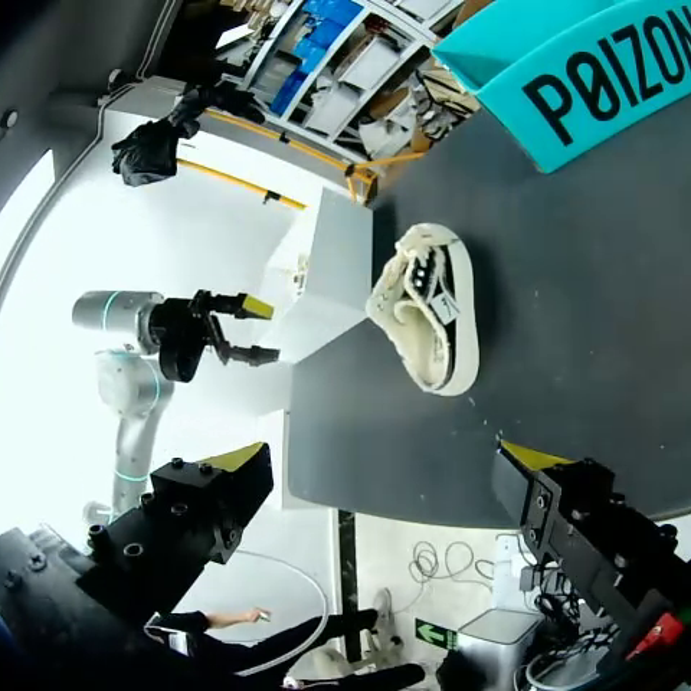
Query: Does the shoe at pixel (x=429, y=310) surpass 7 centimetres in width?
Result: yes
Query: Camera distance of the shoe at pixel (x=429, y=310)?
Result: 33.7 centimetres
